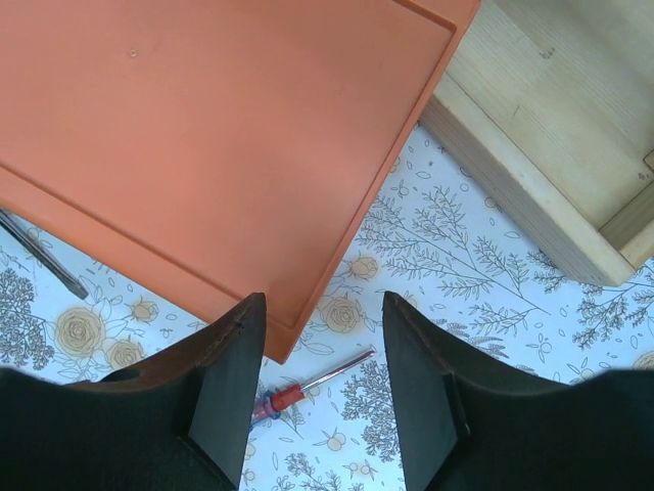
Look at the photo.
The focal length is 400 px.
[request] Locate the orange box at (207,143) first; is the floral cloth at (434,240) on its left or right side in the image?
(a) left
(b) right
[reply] (b) right
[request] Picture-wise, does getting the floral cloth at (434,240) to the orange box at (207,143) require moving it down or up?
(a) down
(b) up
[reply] (b) up
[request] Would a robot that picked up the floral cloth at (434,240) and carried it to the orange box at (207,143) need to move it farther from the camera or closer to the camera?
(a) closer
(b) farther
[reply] (a) closer
